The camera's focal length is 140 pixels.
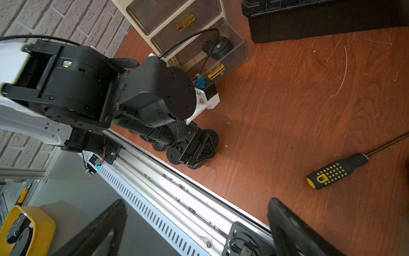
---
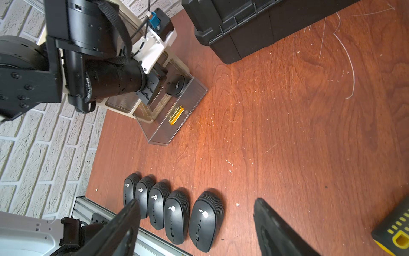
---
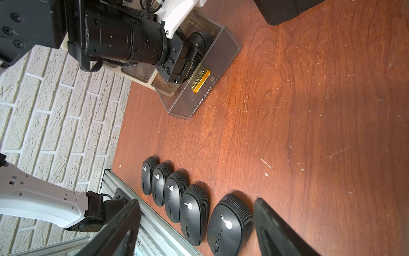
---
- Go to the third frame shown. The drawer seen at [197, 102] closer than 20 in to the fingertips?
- yes
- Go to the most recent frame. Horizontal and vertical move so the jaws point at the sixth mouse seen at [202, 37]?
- 0.2 in to the right and 4.1 in up, roughly.
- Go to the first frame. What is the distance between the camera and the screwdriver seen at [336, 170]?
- I'd estimate 9.6 in.
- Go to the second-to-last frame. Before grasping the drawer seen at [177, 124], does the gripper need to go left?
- yes
